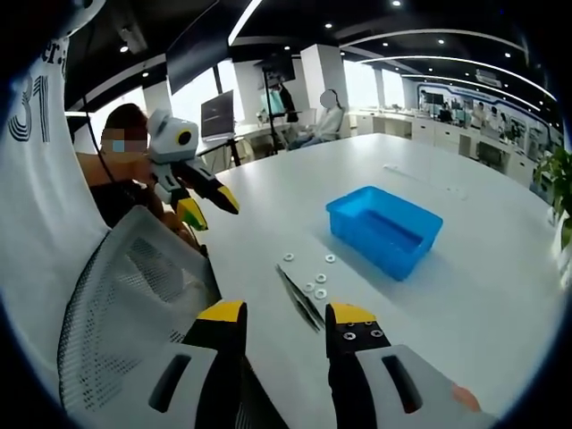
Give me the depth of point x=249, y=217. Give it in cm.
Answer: 41.2 cm or so.
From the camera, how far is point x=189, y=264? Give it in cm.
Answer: 27.6 cm.
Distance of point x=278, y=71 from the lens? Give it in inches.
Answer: The camera is 59.8 in from point x=278, y=71.
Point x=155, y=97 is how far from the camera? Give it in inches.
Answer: I'd estimate 104.4 in.
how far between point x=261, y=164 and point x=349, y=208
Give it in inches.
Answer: It comes to 20.1 in.
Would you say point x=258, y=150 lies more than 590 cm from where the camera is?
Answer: no
